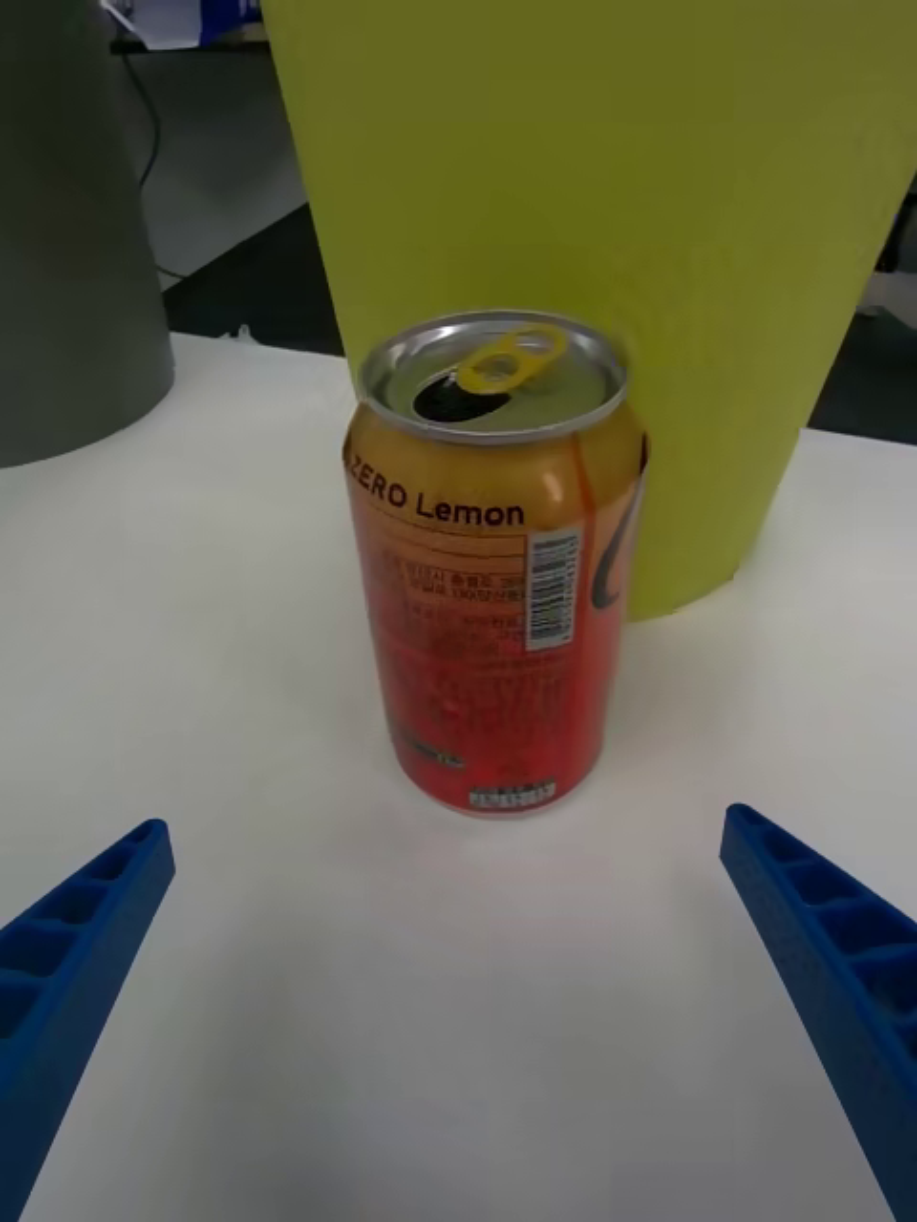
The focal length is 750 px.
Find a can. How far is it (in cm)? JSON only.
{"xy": [495, 503], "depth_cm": 13.7}
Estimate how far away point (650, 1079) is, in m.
0.159
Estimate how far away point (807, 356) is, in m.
0.206
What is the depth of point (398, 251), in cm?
19.3
